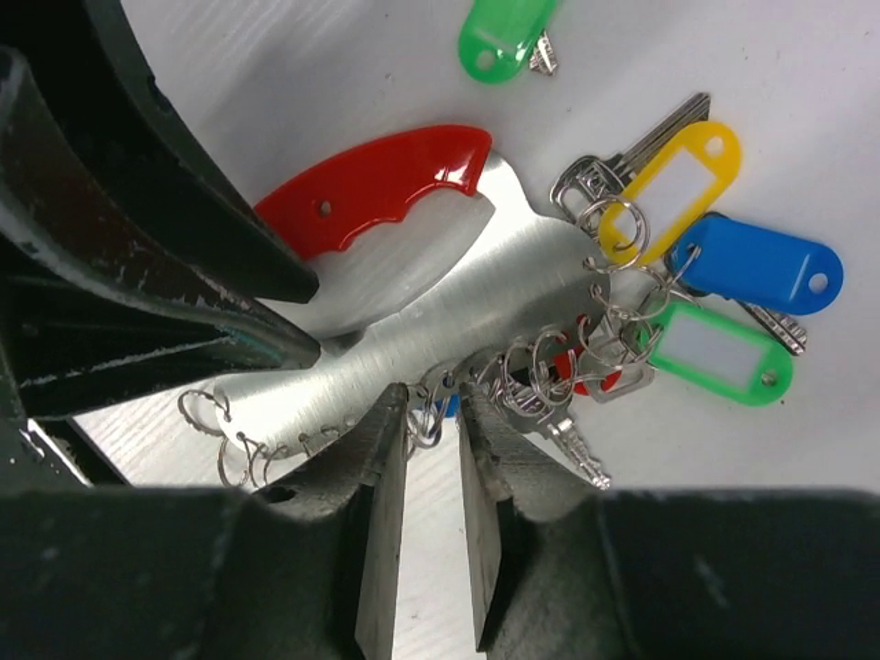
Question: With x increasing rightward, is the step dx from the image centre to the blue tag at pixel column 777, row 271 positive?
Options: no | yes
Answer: yes

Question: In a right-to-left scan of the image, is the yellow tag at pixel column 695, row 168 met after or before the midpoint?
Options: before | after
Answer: before

